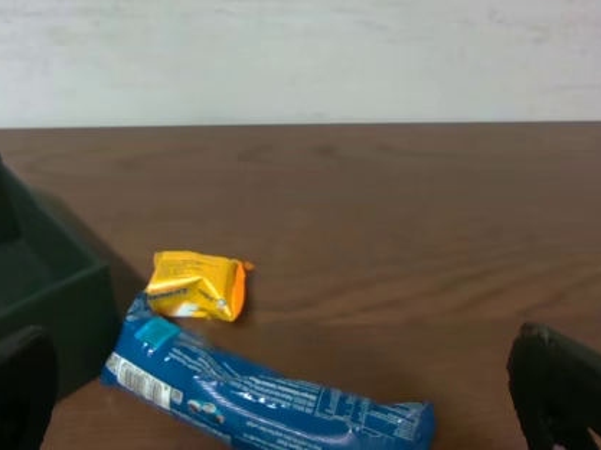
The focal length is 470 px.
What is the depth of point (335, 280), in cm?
35.5
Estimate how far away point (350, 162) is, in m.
0.518
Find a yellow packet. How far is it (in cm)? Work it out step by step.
Position in the image: (195, 289)
Opposite edges: (152, 279), (244, 294)
Span in the image = √((244 - 152)² + (294 - 279)²) = 93 px
True span ≈ 6.2 cm
Depth = focal length · true span / span in the image = 470 · 6.2 / 93 = 31.3 cm
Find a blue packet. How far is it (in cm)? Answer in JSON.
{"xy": [263, 411], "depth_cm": 22.2}
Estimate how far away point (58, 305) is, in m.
0.239
